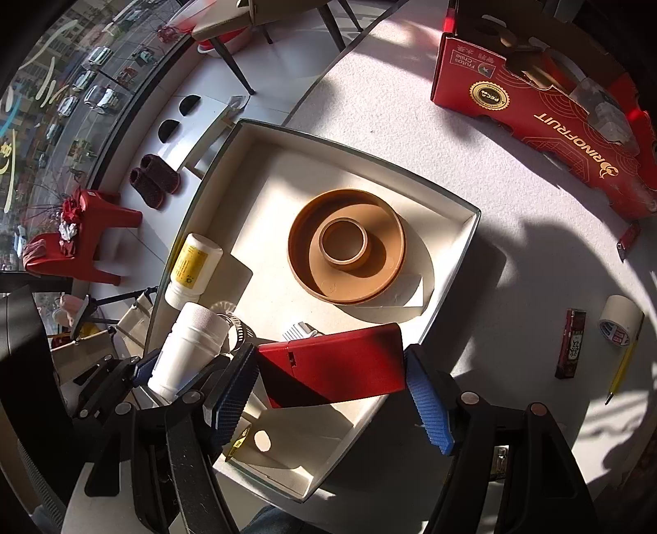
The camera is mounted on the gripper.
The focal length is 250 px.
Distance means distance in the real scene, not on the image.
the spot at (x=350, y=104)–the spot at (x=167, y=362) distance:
0.259 m
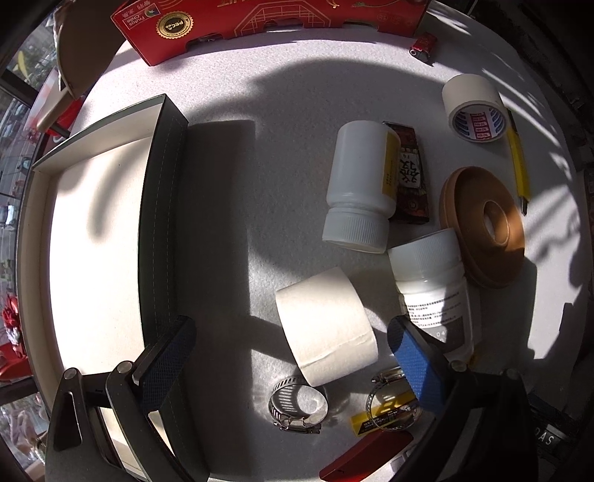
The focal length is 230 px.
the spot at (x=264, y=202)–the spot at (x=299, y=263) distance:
0.032 m
